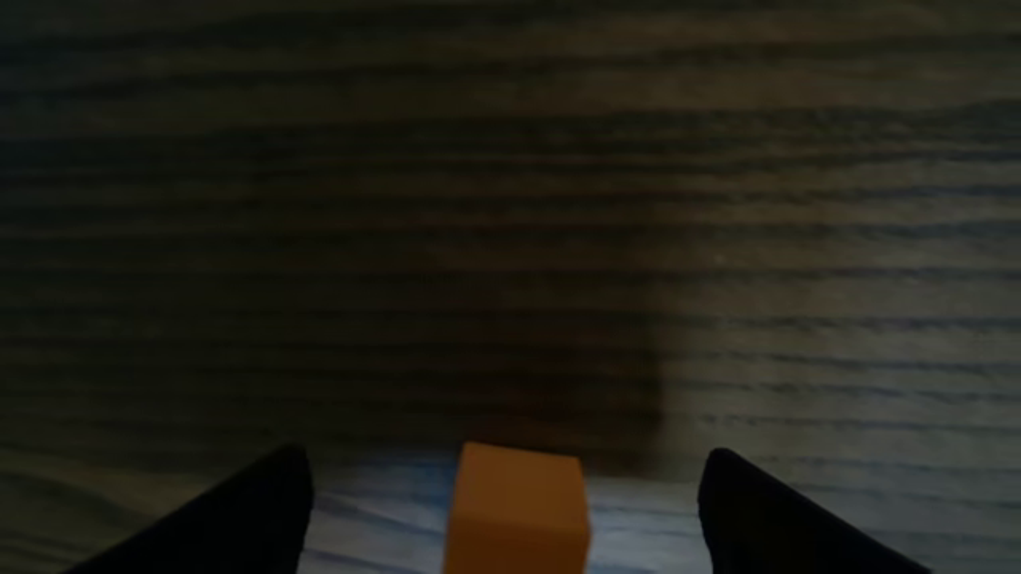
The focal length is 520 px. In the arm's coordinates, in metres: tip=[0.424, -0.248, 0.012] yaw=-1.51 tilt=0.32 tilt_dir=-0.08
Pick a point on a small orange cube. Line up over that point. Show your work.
Small orange cube: pixel (519, 509)
Where the gripper would land: (500, 479)
Offset right in the picture ~ 0.003 m
Offset up in the picture ~ -0.002 m
Picture right, in the arm's axes = (cos(yaw), sin(yaw)) = (cos(-1.51), sin(-1.51)) = (0.061, -0.998)
Picture up, in the arm's axes = (-sin(yaw), cos(yaw)) = (0.998, 0.061)
Move = offset right * picture right + offset up * picture up = 0.003 * (0.061, -0.998) + (-0.002) * (0.998, 0.061) = (-0.002, -0.003) m
Goal = tip + move = (0.424, -0.248) + (-0.002, -0.003) = (0.422, -0.251) m
Distance to move = sqrt((-0.002)**2 + (-0.003)**2) = 0.004 m
Already lined up (within 0.02 m)? 0.004 < 0.02, so yes
